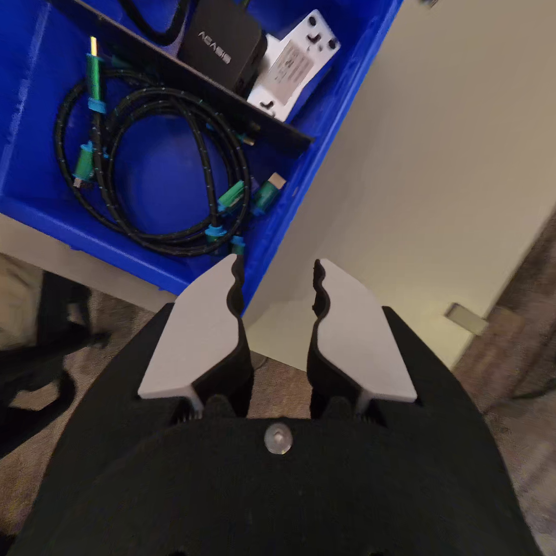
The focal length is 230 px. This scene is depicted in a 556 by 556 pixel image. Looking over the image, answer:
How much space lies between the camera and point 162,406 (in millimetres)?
58

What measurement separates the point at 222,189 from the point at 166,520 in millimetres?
228

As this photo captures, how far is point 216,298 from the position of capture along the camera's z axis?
0.093 metres

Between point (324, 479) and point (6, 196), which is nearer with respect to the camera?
point (324, 479)

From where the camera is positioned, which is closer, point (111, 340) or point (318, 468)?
point (318, 468)

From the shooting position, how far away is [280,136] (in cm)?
17.1

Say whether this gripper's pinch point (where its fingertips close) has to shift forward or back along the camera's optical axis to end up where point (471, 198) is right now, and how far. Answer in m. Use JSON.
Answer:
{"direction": "forward", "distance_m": 0.088}

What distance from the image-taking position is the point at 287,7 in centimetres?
19.7

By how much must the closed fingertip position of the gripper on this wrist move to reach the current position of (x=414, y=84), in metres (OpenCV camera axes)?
(0.123, -0.165, 0.068)

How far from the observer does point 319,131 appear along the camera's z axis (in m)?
0.159

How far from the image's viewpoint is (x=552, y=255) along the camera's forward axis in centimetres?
94.8

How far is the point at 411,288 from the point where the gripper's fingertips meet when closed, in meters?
0.179

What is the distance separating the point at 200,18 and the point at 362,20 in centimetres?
13.4

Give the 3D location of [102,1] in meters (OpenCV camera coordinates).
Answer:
(-0.134, -0.211, 0.178)

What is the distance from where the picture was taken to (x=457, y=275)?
24.7 centimetres

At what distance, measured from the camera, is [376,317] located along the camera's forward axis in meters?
0.086

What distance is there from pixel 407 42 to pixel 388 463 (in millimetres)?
304

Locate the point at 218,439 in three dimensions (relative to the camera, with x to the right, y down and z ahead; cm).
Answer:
(-1.3, 3.4, 4.9)

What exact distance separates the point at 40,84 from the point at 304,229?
22.8cm

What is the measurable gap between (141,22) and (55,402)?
2.344 feet

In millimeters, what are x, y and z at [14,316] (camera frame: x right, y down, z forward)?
(-389, 56, 345)

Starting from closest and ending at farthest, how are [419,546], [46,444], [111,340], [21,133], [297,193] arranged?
[419,546]
[297,193]
[21,133]
[111,340]
[46,444]

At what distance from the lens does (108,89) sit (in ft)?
0.664

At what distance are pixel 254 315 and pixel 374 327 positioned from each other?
0.602 feet

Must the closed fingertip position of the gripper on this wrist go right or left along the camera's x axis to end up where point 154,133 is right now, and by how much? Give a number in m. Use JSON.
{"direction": "left", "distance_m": 0.114}

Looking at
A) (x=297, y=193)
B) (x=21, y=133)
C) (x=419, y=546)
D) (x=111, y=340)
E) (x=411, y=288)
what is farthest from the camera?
(x=111, y=340)

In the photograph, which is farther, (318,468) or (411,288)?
(411,288)
